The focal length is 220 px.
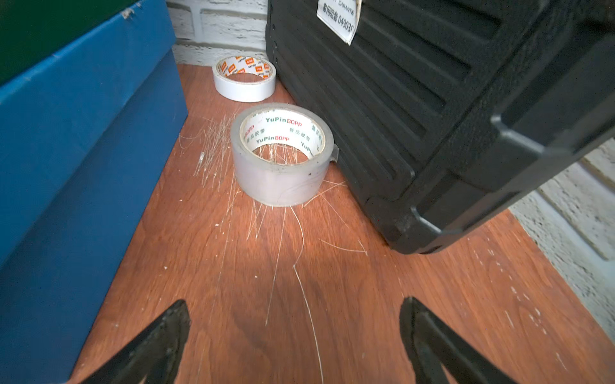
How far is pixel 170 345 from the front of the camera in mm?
80

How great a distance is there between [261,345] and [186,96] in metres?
0.290

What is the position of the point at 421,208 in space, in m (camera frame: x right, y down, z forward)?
(0.082, 0.012, 0.143)

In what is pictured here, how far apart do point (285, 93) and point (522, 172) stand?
286 millimetres

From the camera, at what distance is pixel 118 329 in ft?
0.446

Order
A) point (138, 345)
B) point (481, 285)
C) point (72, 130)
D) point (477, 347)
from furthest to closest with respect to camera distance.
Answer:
1. point (481, 285)
2. point (477, 347)
3. point (72, 130)
4. point (138, 345)

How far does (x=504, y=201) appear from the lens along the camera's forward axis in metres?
0.118

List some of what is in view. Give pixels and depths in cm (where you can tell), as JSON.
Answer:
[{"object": "case", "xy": [415, 100], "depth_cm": 12.9}, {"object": "white tape roll", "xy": [244, 77]}, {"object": "clear tape roll", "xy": [282, 156]}, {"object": "blue shoebox", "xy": [84, 149], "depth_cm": 11.6}]

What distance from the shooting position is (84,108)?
11.5 cm

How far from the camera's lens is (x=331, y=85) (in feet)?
0.688

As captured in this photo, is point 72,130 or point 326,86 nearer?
point 72,130

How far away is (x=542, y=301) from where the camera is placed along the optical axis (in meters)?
0.187

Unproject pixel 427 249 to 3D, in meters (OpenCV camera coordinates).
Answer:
(0.098, 0.043, 0.165)

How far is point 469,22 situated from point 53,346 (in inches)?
9.75

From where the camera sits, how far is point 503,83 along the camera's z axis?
0.091 meters

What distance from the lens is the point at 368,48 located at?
0.515 feet

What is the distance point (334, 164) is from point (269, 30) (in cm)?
23.7

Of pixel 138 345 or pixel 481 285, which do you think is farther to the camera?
pixel 481 285
